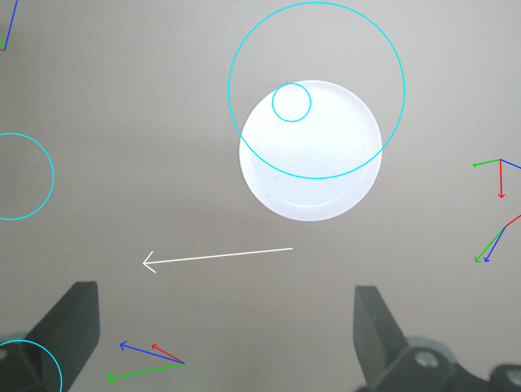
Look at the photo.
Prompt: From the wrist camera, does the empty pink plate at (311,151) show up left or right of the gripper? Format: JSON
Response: {"result": "right"}

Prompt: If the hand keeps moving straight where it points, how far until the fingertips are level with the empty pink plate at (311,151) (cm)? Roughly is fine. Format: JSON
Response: {"result_cm": 41}

